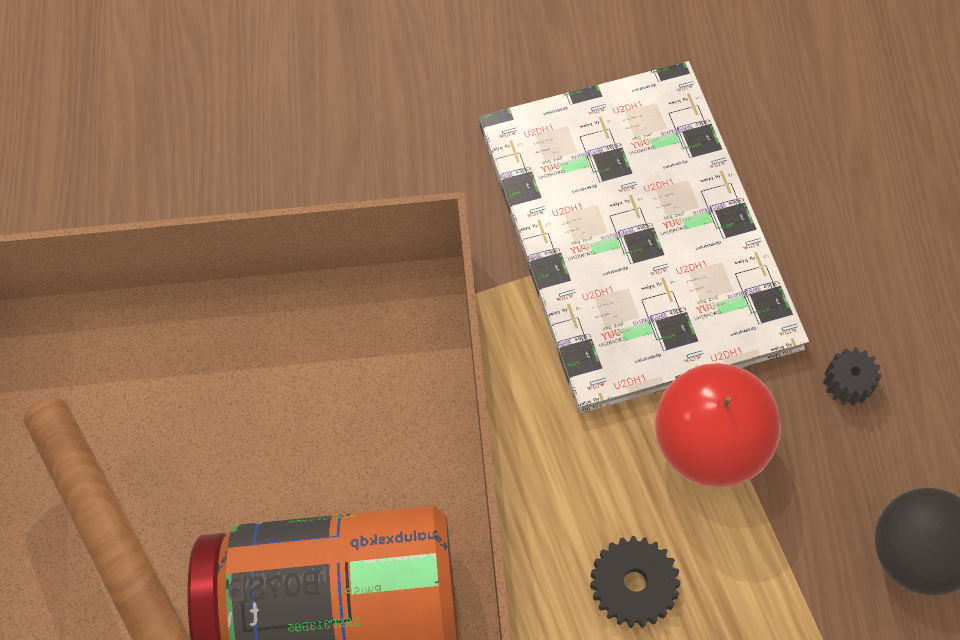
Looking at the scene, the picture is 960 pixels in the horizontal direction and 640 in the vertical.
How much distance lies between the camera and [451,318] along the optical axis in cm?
80.2

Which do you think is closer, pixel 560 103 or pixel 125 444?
pixel 125 444

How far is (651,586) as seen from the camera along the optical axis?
72.8 cm

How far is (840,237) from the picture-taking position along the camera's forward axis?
2.699 feet

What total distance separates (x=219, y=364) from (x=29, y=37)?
0.281m

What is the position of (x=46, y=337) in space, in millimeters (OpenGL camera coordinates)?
(-260, -10, -803)

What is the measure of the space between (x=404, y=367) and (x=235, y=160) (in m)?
0.183

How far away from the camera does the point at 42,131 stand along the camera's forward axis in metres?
0.866

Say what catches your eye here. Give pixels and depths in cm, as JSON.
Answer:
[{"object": "gear", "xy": [852, 376], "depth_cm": 76.6}]

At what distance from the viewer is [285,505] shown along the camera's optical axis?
757 mm

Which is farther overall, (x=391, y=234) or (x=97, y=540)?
(x=391, y=234)

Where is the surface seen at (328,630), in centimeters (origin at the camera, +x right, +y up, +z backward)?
(-7.4, -15.1, -65.1)

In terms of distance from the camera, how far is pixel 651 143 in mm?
838

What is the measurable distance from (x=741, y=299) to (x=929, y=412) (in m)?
0.125

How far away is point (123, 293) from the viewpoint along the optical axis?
32.02 inches

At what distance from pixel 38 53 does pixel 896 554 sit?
0.623m

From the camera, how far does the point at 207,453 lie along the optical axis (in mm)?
771

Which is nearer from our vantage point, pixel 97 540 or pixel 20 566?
pixel 97 540
